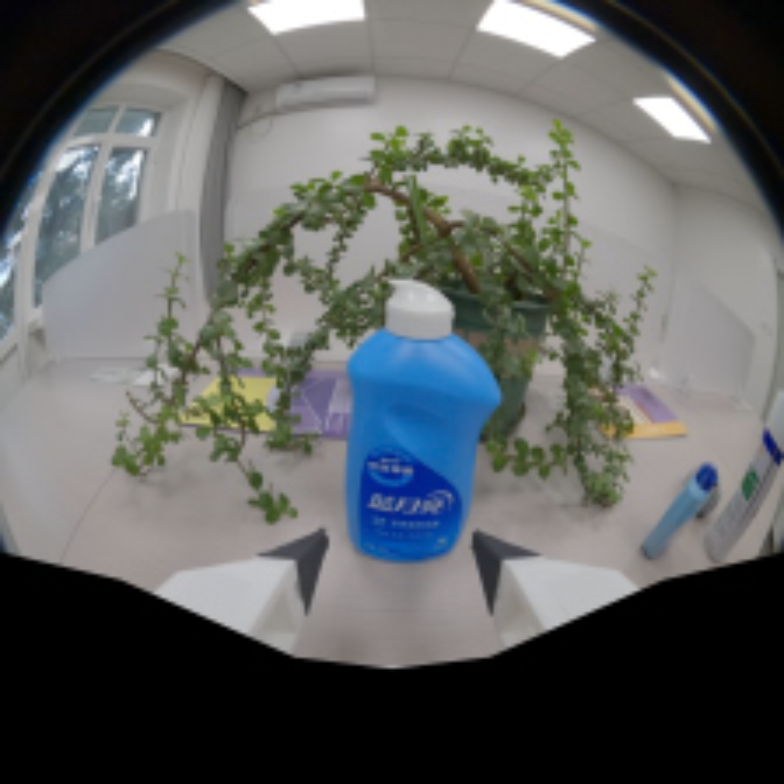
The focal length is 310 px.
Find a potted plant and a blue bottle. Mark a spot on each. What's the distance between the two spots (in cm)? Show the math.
Potted plant: at (498, 306), depth ≈ 20.8 cm
Blue bottle: at (421, 397), depth ≈ 14.0 cm
Difference across the image ≈ 9.2 cm
Depth difference = 20.8 - 14.0 = 6.8 cm
Total distance = √(difference across the image² + depth difference²) = √(9.2² + 6.8²) = 11.4 cm
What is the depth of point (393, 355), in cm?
13.7
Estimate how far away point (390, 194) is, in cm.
27.8
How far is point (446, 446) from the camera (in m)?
0.15
